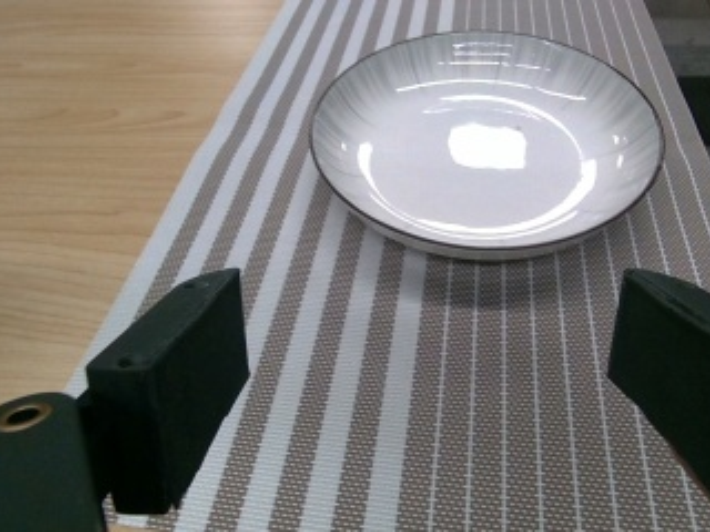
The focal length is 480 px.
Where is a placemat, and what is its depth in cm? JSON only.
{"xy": [387, 366], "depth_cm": 20.7}
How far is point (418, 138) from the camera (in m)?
0.288
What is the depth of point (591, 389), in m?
0.195
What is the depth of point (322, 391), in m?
0.202
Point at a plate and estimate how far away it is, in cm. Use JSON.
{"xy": [487, 138], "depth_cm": 28.4}
